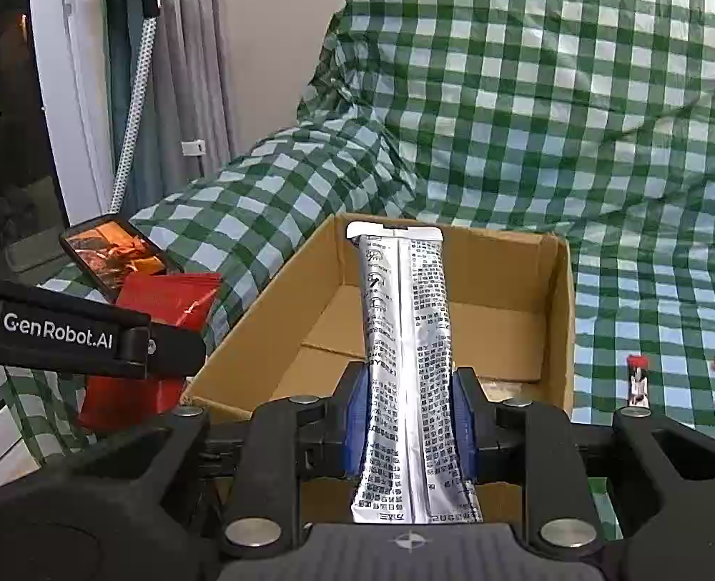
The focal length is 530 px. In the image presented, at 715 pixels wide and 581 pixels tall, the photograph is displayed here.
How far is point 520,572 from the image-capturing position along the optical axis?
0.168 ft

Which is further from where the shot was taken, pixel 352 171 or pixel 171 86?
pixel 171 86

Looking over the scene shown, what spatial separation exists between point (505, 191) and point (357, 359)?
428 mm

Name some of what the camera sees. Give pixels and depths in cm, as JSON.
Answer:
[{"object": "long sachet", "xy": [410, 381], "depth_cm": 13.1}]

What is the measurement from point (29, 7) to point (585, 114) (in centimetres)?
114.8

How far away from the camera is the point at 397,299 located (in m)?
0.144

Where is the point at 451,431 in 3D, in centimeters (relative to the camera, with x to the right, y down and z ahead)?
(2.2, 3.4, 12.2)

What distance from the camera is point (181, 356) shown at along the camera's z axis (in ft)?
0.634

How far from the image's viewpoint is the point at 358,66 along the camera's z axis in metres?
0.883

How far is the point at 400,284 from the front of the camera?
0.147 metres

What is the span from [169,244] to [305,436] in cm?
46.8

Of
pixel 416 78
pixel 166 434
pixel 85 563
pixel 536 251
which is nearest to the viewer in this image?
pixel 85 563

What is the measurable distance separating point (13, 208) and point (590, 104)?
1.431 meters

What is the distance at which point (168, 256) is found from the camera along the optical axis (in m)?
0.493

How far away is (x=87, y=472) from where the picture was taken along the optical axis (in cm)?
7.5

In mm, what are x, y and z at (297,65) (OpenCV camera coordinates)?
(-141, -498, 1117)

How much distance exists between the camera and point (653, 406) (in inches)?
19.66

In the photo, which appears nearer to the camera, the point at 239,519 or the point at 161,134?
the point at 239,519
